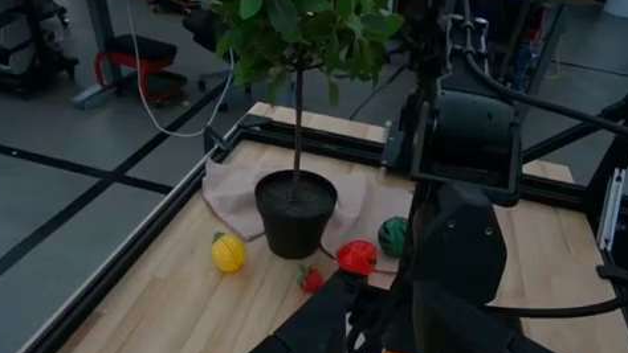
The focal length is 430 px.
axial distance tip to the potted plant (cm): 33.3
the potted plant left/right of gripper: left
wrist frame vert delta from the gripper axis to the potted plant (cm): 9.6 up
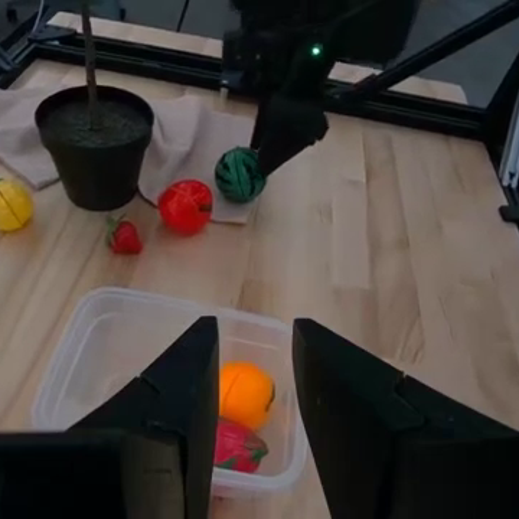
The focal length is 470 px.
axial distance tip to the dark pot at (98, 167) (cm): 37.8
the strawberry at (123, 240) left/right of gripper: left
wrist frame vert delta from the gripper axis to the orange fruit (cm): 15.0 down
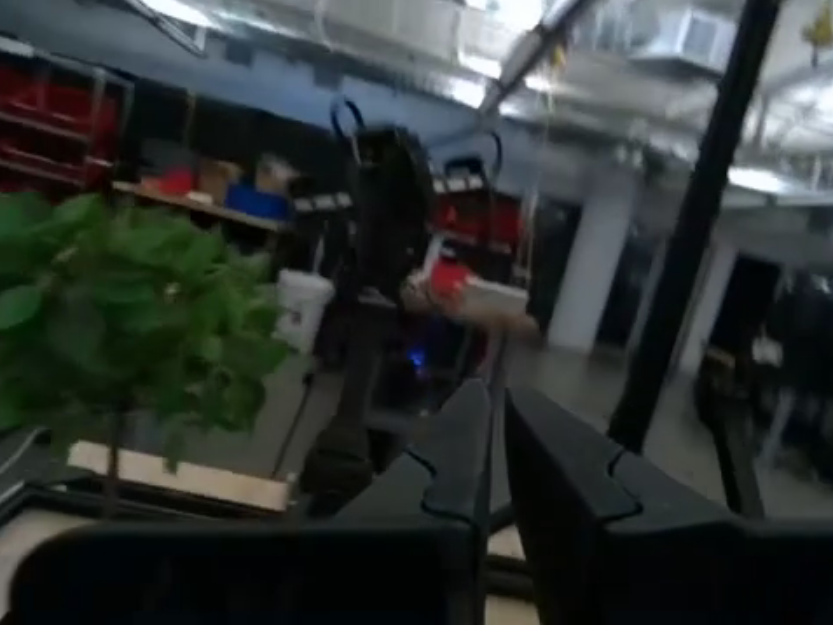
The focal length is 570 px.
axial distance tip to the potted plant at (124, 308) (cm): 20.8
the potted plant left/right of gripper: left
